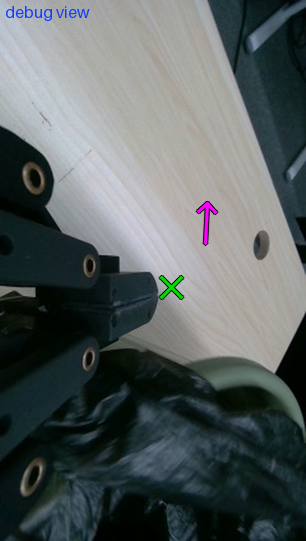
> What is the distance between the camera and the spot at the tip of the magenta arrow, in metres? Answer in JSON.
{"estimate_m": 0.370}
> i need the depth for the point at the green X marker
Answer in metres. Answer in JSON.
{"estimate_m": 0.350}
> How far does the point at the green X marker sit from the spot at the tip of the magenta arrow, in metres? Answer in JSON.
{"estimate_m": 0.123}
